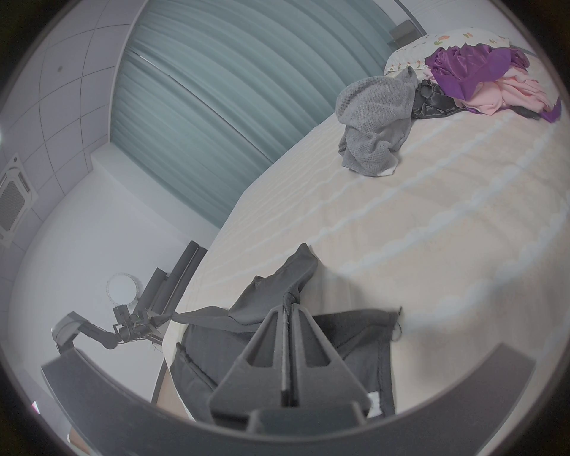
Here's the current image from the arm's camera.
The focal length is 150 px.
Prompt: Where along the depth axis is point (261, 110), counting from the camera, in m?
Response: Its depth is about 1.175m.

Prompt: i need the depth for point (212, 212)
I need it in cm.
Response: Around 236.9cm.

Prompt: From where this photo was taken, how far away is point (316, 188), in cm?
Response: Depth: 35.6cm.

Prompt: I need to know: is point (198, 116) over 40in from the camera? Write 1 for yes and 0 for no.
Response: 1

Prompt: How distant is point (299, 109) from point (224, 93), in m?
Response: Just about 0.723m.

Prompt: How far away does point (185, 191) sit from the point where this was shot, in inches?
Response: Roughly 80.8in.

